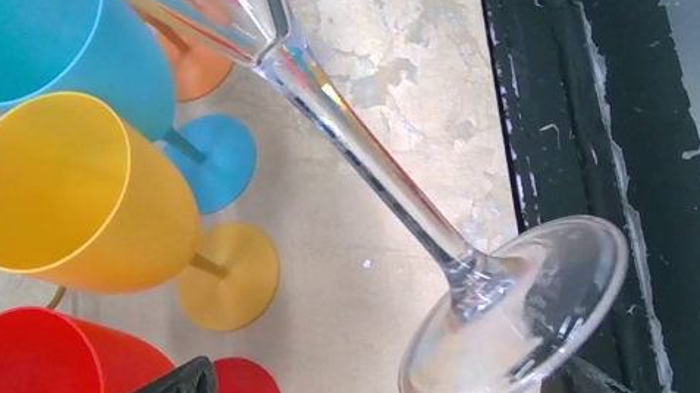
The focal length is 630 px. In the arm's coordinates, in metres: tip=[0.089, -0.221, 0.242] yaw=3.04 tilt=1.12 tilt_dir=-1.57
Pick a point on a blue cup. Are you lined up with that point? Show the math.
Blue cup: at (46, 35)
Spot straight below the gripper: (403, 377)
Offset right in the picture ≈ -0.216 m
Offset up in the picture ≈ 0.191 m
Picture right, in the arm's axes = (cos(yaw), sin(yaw)) = (cos(3.04), sin(3.04)) = (-0.995, 0.101)
Picture up, in the arm's axes = (-sin(yaw), cos(yaw)) = (-0.101, -0.995)
Move = offset right × picture right + offset up × picture up = -0.216 × (-0.995, 0.101) + 0.191 × (-0.101, -0.995) = (0.196, -0.212) m
Target = tip + move = (0.089, -0.221) + (0.196, -0.212) = (0.285, -0.433) m
Length of the move = √(0.196² + (-0.212)²) = 0.289 m
Lined up (within 0.02 m)? 0.289 ≥ 0.02, so no
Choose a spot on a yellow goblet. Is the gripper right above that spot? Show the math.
Yellow goblet: at (75, 200)
Spot straight below the gripper: (403, 377)
Offset right in the picture ≈ -0.199 m
Offset up in the picture ≈ 0.103 m
Picture right, in the arm's axes = (cos(yaw), sin(yaw)) = (cos(3.04), sin(3.04)) = (-0.995, 0.101)
Picture up, in the arm's axes = (-sin(yaw), cos(yaw)) = (-0.101, -0.995)
Move = offset right × picture right + offset up × picture up = -0.199 × (-0.995, 0.101) + 0.103 × (-0.101, -0.995) = (0.188, -0.123) m
Target = tip + move = (0.089, -0.221) + (0.188, -0.123) = (0.277, -0.344) m
Length of the move = √(0.188² + (-0.123)²) = 0.225 m
Lined up (within 0.02 m)? 0.225 ≥ 0.02, so no
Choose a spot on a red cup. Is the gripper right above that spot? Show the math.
Red cup: at (41, 365)
Spot straight below the gripper: (403, 377)
Offset right in the picture ≈ -0.188 m
Offset up in the picture ≈ 0.017 m
Picture right, in the arm's axes = (cos(yaw), sin(yaw)) = (cos(3.04), sin(3.04)) = (-0.995, 0.101)
Picture up, in the arm's axes = (-sin(yaw), cos(yaw)) = (-0.101, -0.995)
Move = offset right × picture right + offset up × picture up = -0.188 × (-0.995, 0.101) + 0.017 × (-0.101, -0.995) = (0.185, -0.036) m
Target = tip + move = (0.089, -0.221) + (0.185, -0.036) = (0.274, -0.257) m
Length of the move = √(0.185² + (-0.036)²) = 0.188 m
Lined up (within 0.02 m)? 0.188 ≥ 0.02, so no
